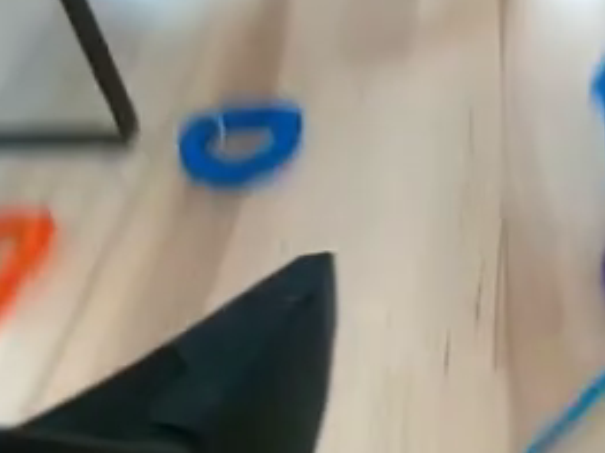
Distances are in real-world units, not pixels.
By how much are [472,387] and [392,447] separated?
0.108ft

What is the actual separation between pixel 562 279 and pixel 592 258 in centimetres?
1.6

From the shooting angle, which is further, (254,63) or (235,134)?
(254,63)

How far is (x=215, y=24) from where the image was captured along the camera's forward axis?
1.410 ft

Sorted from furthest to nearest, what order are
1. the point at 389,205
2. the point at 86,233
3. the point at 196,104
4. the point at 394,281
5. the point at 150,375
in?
the point at 196,104
the point at 86,233
the point at 389,205
the point at 394,281
the point at 150,375

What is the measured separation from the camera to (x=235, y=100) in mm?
377

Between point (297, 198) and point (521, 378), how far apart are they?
0.407ft

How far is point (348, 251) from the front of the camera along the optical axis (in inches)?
11.76

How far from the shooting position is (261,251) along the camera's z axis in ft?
1.011

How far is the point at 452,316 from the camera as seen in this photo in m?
0.269

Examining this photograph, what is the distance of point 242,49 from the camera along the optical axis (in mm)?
407

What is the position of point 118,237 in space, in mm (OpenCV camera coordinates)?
(-75, 4, 329)

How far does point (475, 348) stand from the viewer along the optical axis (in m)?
0.258

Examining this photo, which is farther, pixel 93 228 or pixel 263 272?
pixel 93 228

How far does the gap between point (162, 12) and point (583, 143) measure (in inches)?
10.28

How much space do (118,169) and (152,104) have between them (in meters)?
0.046

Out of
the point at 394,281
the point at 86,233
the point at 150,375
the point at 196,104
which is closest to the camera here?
the point at 150,375

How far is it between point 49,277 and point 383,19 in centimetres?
21.2

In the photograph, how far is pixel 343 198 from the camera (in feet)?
1.042

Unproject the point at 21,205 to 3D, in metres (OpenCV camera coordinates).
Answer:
(-0.122, -0.010, 0.354)

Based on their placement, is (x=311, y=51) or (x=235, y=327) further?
(x=311, y=51)

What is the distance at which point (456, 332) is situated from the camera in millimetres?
264

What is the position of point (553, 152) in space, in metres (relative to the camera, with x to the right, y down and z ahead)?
(0.109, -0.032, 0.312)
